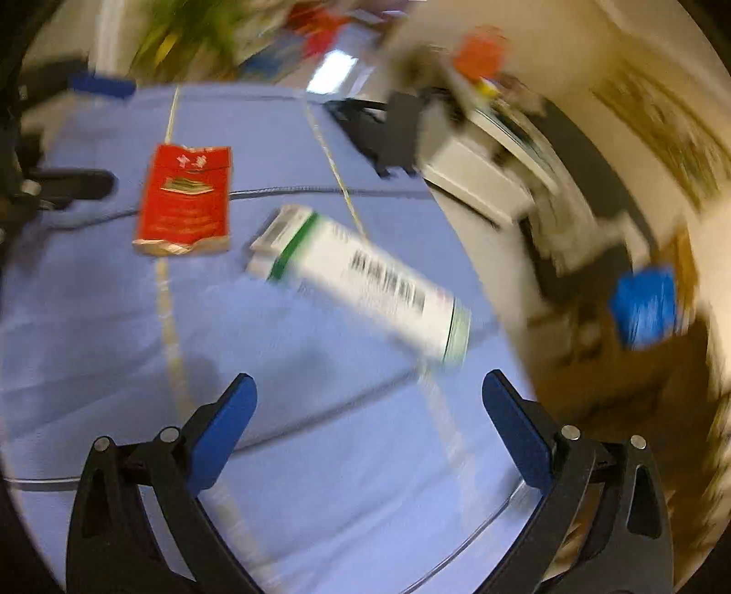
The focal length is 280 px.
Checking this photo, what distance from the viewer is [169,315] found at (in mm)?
142

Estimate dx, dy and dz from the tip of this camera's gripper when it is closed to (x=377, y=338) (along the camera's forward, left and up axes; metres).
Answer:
(0.076, -0.005, 0.005)

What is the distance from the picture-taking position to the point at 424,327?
19.5cm

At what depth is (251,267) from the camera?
7.15 inches

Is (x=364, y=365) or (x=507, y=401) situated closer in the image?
(x=507, y=401)

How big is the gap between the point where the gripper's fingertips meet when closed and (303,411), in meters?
0.061

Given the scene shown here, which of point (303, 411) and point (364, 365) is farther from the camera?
point (364, 365)

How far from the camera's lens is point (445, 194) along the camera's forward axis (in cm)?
127.8

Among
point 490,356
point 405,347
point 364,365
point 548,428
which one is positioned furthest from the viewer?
point 490,356

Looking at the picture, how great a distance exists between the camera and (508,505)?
187 mm

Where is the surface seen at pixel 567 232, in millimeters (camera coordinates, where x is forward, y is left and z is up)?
(1189, -1047, 329)

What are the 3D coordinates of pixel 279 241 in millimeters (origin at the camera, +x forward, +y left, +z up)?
(172, 57, 34)

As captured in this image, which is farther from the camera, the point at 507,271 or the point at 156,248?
the point at 507,271

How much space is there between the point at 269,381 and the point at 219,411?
0.257 feet

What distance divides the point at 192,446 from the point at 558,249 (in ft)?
5.295

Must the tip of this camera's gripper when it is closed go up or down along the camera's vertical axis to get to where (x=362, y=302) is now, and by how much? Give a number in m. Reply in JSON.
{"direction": "up", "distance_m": 0.032}

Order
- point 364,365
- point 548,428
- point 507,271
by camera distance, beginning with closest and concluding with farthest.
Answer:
point 548,428 < point 364,365 < point 507,271

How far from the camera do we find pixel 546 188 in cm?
133.5

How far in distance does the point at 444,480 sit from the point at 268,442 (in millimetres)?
134

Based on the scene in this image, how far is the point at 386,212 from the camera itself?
0.906ft

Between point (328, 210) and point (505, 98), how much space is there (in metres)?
1.791

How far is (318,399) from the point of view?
0.166 meters

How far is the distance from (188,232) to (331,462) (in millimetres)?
175

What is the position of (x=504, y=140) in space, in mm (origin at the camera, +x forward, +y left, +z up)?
(952, -568, 648)

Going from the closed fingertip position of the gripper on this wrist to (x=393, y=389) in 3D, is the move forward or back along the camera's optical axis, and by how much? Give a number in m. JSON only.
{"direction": "forward", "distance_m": 0.063}

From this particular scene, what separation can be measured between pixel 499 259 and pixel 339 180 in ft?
3.902

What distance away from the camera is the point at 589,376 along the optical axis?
0.513 meters
